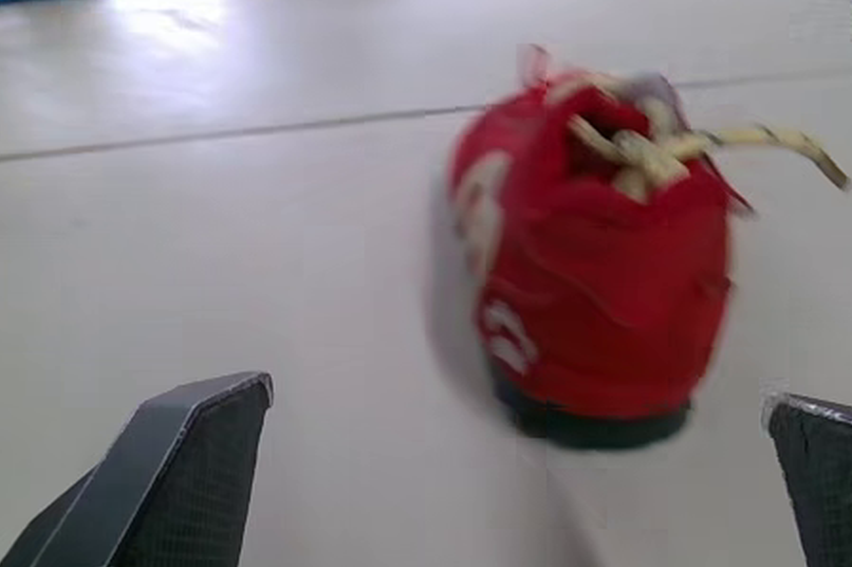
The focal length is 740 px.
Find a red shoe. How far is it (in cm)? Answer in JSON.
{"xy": [587, 192], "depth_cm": 14.0}
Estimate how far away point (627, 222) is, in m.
0.137
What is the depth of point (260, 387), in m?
0.102
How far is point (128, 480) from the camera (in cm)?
6.8
